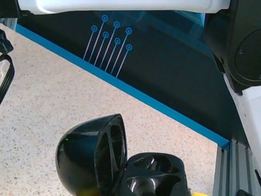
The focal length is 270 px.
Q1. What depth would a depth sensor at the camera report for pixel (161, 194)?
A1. 7.7 cm

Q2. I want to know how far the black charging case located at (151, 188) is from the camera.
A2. 7.7 cm

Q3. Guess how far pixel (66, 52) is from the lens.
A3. 80.8 cm

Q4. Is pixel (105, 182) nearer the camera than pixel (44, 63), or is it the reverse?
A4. pixel (105, 182)

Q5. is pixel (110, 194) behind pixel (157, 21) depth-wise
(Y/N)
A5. N

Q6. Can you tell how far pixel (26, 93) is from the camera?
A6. 54.9 cm

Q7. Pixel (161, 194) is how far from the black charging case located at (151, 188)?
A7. 0.3 cm

